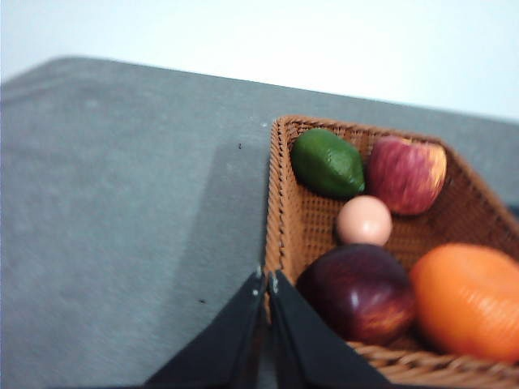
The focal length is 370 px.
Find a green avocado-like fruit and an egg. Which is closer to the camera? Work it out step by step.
Green avocado-like fruit: at (327, 164), depth ≈ 35.0 cm
Egg: at (365, 222), depth ≈ 28.8 cm
Comparison: 28.8 < 35.0
Closer: egg
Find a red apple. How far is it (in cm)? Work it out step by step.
Pixel: (406, 169)
Edge pixels: (398, 213), (411, 141)
Apparent size = √((411 − 398)² + (213 − 141)²) = 73 px
Physical size ≈ 6.8 cm
Depth = focal length × physical size ÷ apparent size = 370 × 6.8 ÷ 73 = 34.5 cm
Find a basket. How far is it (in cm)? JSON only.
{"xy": [467, 214], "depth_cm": 33.1}
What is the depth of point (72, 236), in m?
0.29
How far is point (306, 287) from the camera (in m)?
0.22
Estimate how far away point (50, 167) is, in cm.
36.2
